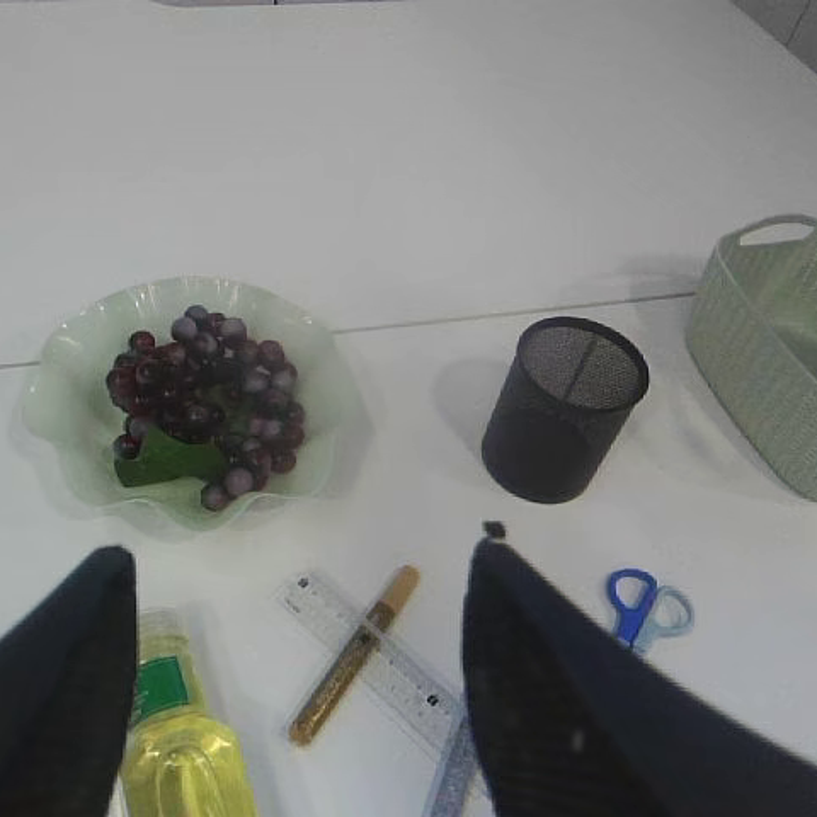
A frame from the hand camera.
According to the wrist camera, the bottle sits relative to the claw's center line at 25cm down.
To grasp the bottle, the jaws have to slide left.
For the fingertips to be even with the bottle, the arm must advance 21cm.
